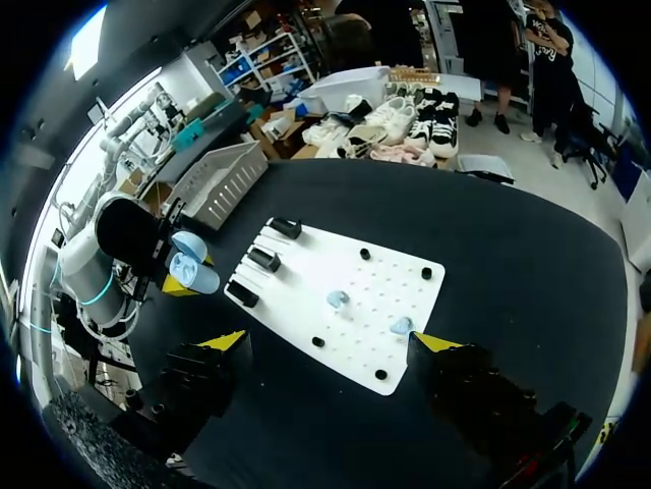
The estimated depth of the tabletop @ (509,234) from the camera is 21.4 cm.
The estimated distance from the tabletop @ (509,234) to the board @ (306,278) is 28.8 cm.
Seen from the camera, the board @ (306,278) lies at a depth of 28.5 cm.
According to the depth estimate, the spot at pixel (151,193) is 216.9 cm from the camera.
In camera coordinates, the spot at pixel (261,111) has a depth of 238.3 cm.
